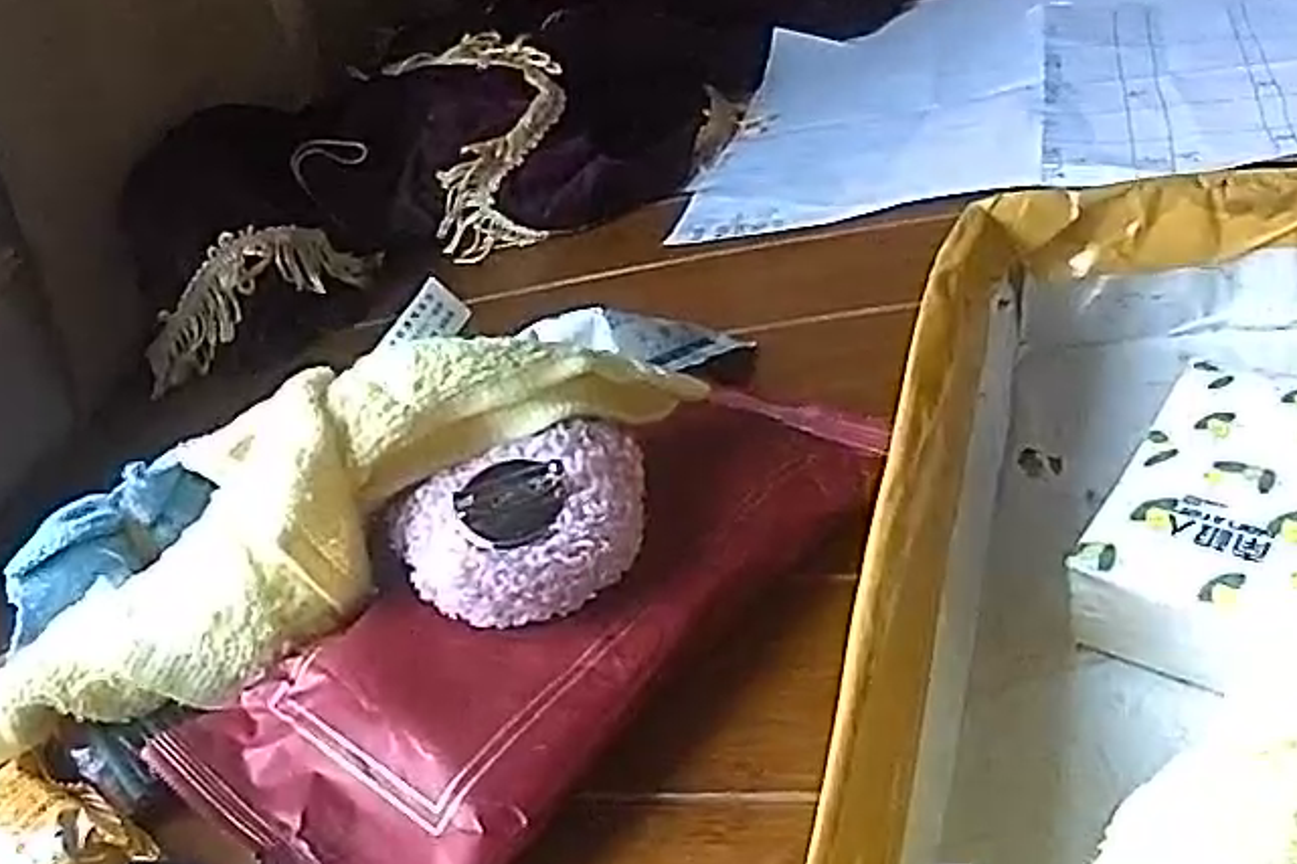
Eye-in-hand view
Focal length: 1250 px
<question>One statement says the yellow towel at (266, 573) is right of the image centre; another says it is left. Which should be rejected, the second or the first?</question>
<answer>the first</answer>
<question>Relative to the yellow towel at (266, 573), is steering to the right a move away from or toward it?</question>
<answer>away from</answer>
